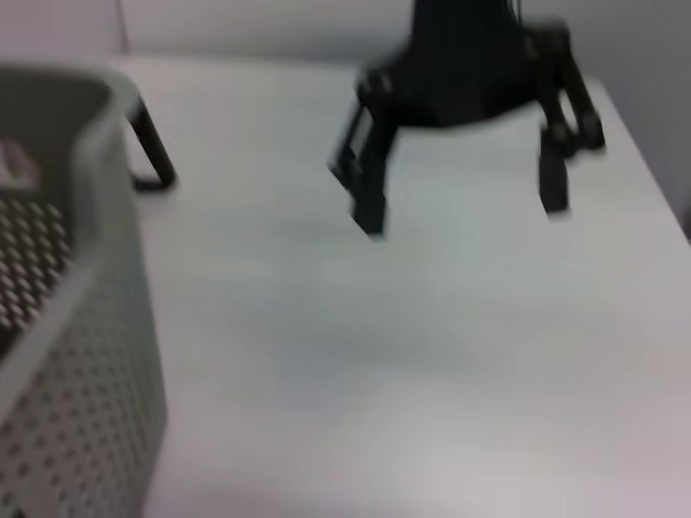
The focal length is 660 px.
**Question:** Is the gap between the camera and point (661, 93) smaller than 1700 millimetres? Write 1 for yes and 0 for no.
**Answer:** 1

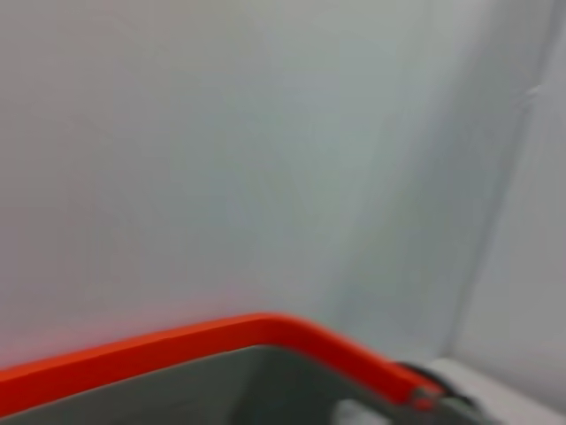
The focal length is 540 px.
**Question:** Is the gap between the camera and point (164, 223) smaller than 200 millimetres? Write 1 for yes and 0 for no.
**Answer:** 0

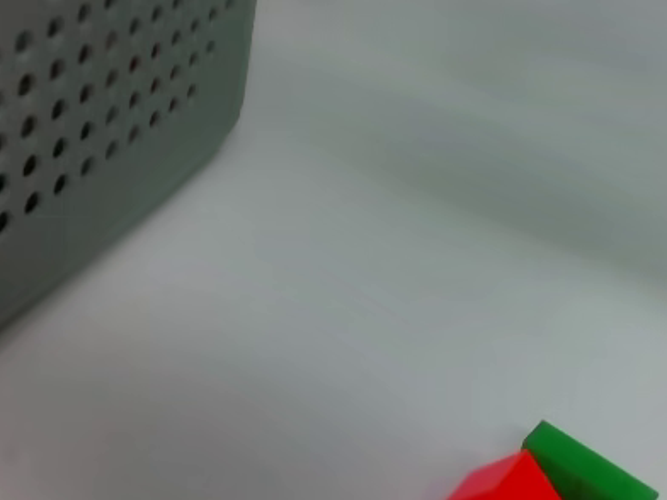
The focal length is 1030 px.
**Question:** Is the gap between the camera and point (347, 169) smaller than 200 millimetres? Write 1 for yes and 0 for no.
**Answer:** 0

